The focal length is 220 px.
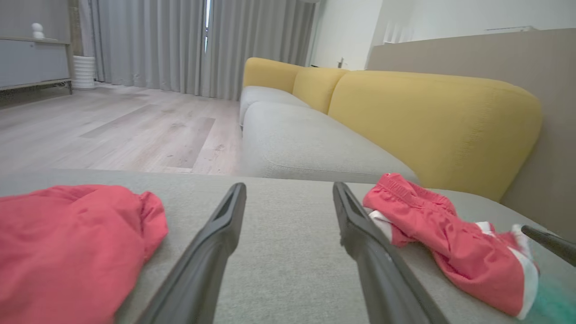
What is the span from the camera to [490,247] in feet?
0.785

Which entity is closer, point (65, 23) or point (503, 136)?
point (503, 136)

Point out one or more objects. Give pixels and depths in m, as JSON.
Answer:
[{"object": "shorts", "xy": [432, 225], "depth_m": 0.255}, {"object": "yellow backrest", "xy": [427, 116], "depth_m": 0.793}]

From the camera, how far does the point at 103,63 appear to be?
287.7 centimetres

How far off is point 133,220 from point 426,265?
32.3 centimetres

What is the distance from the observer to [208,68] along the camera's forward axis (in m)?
3.210

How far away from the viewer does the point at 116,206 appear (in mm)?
191

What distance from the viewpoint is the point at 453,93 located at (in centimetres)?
71.8

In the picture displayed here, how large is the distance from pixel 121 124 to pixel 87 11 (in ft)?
7.630

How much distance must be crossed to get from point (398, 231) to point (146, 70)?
3832mm

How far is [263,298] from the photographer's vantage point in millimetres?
193

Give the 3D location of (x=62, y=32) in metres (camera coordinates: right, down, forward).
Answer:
(-2.426, -1.506, 2.193)

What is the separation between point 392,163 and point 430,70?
0.791 metres

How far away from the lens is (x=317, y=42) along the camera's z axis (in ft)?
9.728

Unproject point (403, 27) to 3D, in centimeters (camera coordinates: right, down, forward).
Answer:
(90.5, -113.9, 169.1)

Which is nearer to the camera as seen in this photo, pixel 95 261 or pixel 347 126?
pixel 95 261

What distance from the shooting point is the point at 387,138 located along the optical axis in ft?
3.220

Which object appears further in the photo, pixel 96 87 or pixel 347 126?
pixel 96 87
